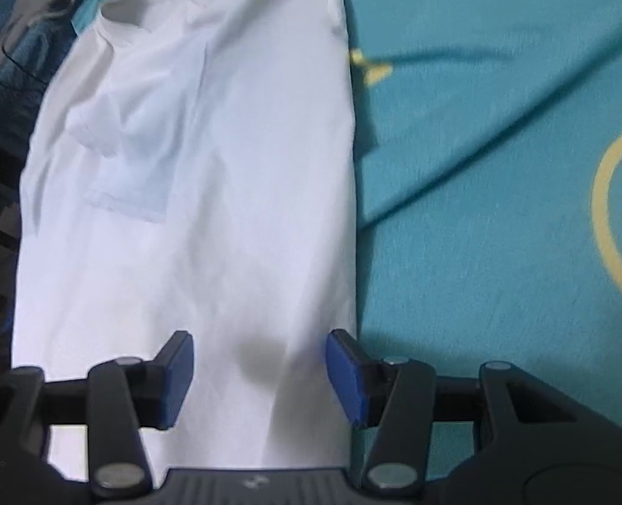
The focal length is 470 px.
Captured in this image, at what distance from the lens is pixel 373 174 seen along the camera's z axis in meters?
0.197

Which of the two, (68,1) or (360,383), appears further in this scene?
(68,1)

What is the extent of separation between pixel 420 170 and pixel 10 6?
4.493 ft

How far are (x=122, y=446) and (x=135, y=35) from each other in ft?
1.488

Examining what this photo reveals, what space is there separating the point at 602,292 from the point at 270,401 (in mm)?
127

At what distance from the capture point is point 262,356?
0.181 metres

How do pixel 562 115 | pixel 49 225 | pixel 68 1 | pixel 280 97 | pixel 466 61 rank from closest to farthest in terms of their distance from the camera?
1. pixel 562 115
2. pixel 466 61
3. pixel 280 97
4. pixel 49 225
5. pixel 68 1

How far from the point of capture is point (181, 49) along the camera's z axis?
0.306 metres

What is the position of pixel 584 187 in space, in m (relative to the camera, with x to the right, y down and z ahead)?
(0.103, -0.023, 0.152)

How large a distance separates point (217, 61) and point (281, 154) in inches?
3.52

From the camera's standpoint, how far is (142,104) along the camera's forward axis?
0.287m

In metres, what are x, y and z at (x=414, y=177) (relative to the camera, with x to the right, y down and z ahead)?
(0.042, -0.030, 0.185)

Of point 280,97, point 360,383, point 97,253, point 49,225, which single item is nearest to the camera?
point 360,383

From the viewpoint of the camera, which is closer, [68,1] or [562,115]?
[562,115]

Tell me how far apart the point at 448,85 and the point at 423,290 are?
9.4cm

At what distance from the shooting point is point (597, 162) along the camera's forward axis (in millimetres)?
152

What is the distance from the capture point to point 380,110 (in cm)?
21.4

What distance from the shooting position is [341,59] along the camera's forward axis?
0.720ft

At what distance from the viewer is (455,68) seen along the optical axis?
197 mm

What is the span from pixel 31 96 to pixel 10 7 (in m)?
0.414

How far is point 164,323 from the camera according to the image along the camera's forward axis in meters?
0.199

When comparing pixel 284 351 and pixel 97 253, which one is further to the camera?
pixel 97 253

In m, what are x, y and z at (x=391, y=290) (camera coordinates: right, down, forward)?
(0.032, 0.015, 0.181)
